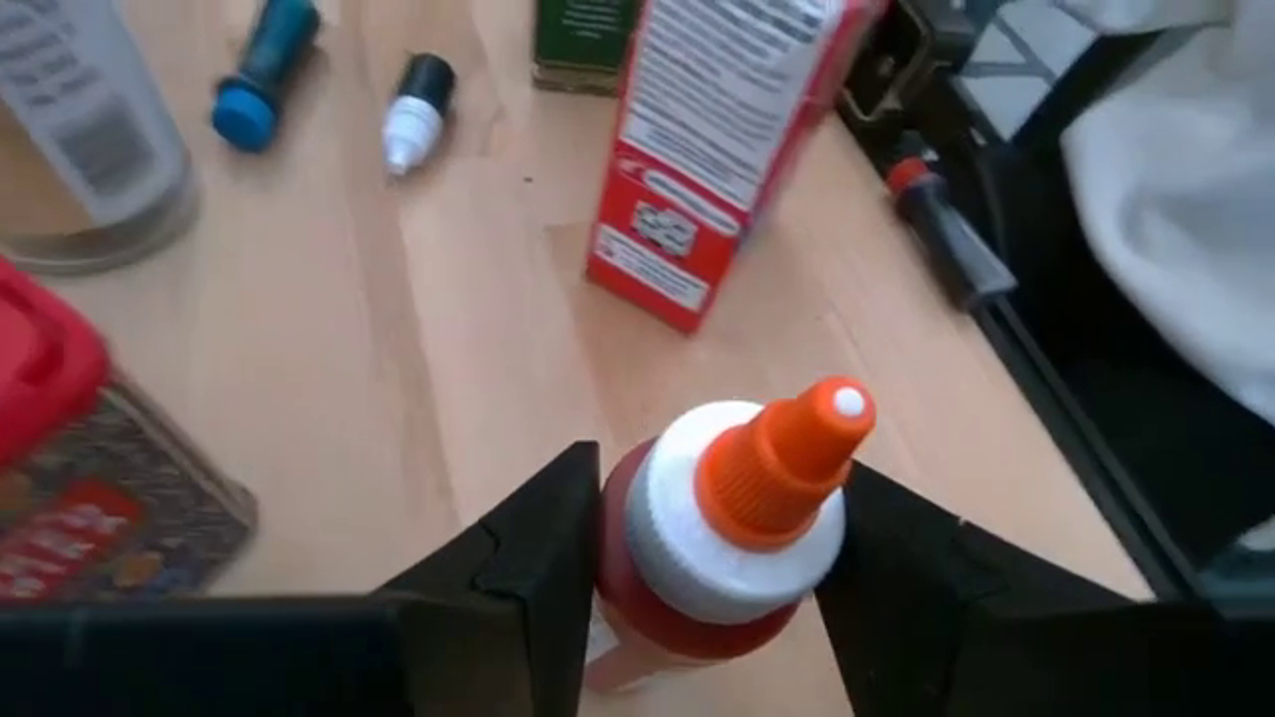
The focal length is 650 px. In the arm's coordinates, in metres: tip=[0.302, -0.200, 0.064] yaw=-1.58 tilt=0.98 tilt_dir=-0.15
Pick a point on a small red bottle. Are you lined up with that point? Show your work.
Small red bottle: pixel (722, 568)
Spot straight below the gripper: (702, 476)
Gap right in the picture ≈ -0.006 m (as if seen from straight overhead; perspective puts the point's pixel right of the landing spot)
Gap up in the picture ≈ -0.024 m
Picture right, in the arm's axes = (cos(yaw), sin(yaw)) = (cos(-1.58), sin(-1.58)) = (-0.009, -1.000)
Picture up, in the arm's axes = (-sin(yaw), cos(yaw)) = (1.000, -0.009)
Move = gap right · picture right + gap up · picture up = -0.006 · (-0.009, -1.000) + (-0.024) · (1.000, -0.009) = (-0.024, 0.006) m
New position = tip + move = (0.302, -0.200) + (-0.024, 0.006) = (0.278, -0.194) m
Length of the move = √((-0.024)² + 0.006²) = 0.025 m
Lined up (within 0.02 m)? 0.025 ≥ 0.02, so no
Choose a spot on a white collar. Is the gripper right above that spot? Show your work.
White collar: pixel (678, 578)
Spot straight below the gripper: (702, 476)
Gap right in the picture ≈ -0.010 m
Gap up in the picture ≈ -0.024 m
Picture right, in the arm's axes = (cos(yaw), sin(yaw)) = (cos(-1.58), sin(-1.58)) = (-0.009, -1.000)
Picture up, in the arm's axes = (-sin(yaw), cos(yaw)) = (1.000, -0.009)
Move = gap right · picture right + gap up · picture up = -0.010 · (-0.009, -1.000) + (-0.024) · (1.000, -0.009) = (-0.024, 0.010) m
New position = tip + move = (0.302, -0.200) + (-0.024, 0.010) = (0.278, -0.190) m
Length of the move = √((-0.024)² + 0.010²) = 0.026 m
Lined up (within 0.02 m)? 0.026 ≥ 0.02, so no
